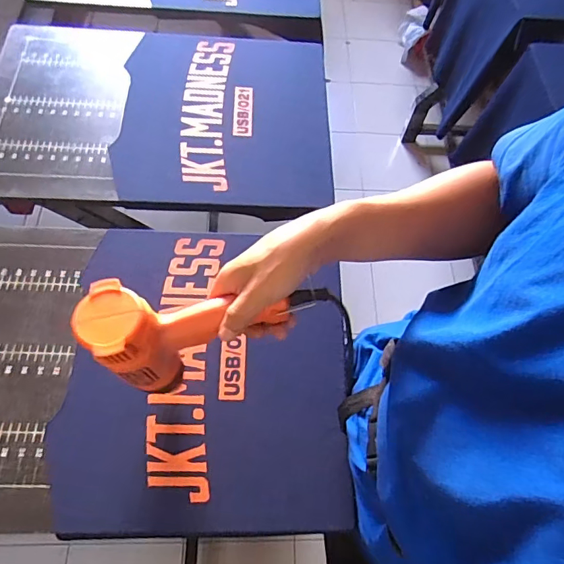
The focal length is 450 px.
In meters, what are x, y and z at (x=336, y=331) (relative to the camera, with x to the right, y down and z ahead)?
(0.074, 0.067, 0.615)

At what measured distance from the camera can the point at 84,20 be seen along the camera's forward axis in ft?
3.02

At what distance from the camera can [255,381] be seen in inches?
23.83

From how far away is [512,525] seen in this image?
28.3 cm

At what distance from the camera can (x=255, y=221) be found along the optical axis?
2.526 feet

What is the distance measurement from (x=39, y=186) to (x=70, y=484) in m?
0.45

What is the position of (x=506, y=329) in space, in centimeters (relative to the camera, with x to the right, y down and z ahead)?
(14.2, 3.0, 28.8)

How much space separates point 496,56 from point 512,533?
1162 mm

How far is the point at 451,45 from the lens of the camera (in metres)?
1.59

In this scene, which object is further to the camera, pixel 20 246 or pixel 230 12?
pixel 230 12

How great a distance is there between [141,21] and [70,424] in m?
0.81

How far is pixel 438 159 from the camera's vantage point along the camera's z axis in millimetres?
2082

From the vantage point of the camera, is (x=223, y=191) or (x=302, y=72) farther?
(x=302, y=72)

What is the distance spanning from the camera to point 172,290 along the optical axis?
0.66 metres

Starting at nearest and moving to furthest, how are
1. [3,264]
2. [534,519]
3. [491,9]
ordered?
[534,519] → [3,264] → [491,9]

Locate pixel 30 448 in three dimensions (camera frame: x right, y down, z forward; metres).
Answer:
(-0.304, 0.201, 0.549)

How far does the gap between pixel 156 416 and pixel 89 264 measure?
0.24m

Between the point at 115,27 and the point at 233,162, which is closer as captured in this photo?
the point at 233,162

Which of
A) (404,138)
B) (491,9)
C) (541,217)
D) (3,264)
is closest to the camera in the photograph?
(541,217)

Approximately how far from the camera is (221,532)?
1.730ft

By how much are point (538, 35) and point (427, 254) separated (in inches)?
35.13

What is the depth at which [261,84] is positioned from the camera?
0.89 m

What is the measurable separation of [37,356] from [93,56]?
1.967ft
